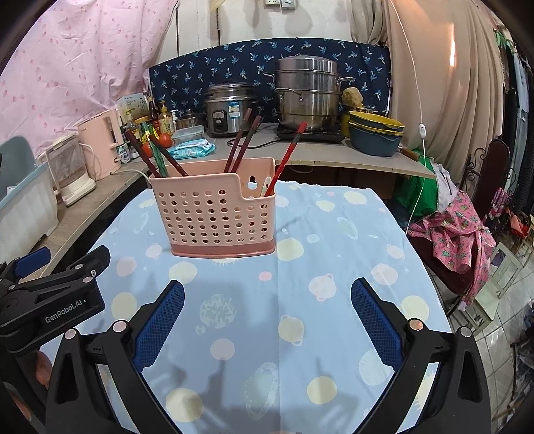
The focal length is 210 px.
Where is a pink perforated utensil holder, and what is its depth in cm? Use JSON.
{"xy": [214, 214], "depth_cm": 29.0}
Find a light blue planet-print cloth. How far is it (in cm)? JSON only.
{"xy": [267, 348], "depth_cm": 21.4}
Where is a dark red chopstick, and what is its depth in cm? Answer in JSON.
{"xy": [303, 125], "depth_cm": 28.6}
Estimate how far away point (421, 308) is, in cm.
23.2
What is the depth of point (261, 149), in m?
0.723
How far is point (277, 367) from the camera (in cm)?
19.5
